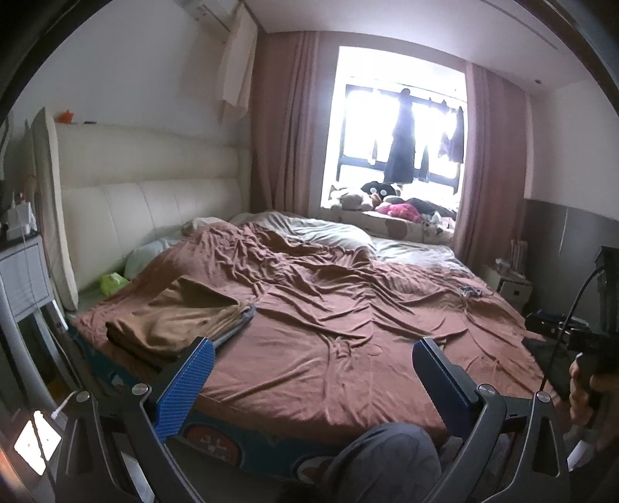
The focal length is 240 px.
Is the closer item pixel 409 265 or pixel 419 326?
pixel 419 326

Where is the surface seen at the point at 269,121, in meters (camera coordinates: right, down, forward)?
(-0.324, -1.151, 1.602)

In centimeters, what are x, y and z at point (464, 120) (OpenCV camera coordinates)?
(149.4, -142.4, 162.0)

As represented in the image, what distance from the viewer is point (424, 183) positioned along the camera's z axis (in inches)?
86.24

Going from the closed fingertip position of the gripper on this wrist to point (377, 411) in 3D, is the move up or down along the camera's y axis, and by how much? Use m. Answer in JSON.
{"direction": "down", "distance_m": 0.240}

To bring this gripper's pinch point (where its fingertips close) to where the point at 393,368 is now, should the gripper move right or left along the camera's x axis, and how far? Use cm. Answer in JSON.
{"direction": "right", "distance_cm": 20.0}

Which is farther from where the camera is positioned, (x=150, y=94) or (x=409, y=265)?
(x=409, y=265)

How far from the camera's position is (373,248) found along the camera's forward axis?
1417mm

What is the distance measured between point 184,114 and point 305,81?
1020 mm

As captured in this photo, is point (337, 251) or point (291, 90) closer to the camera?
point (337, 251)

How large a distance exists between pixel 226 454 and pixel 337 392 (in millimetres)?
315

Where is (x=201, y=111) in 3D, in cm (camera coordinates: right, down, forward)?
(-65.9, -94.6, 110.7)

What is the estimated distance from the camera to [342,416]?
36.9 cm

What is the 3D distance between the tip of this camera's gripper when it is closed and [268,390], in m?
0.351

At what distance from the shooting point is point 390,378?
47.5 centimetres

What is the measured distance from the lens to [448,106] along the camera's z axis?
5.497ft

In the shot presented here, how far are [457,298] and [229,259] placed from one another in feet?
3.204

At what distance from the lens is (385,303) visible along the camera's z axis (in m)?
0.840

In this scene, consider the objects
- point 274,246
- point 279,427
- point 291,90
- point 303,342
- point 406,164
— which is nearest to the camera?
point 279,427

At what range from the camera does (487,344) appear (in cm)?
58.1

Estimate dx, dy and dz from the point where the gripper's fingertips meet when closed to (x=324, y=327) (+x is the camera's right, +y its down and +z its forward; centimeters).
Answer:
(4.0, 12.9, 51.0)

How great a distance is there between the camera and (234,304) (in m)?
0.563

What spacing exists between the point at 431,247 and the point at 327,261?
978mm

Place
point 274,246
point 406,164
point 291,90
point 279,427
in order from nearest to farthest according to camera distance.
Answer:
point 279,427 < point 274,246 < point 291,90 < point 406,164

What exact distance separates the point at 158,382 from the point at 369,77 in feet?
8.696

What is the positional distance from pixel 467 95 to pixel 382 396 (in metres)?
2.320

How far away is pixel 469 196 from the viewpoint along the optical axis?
5.103 ft
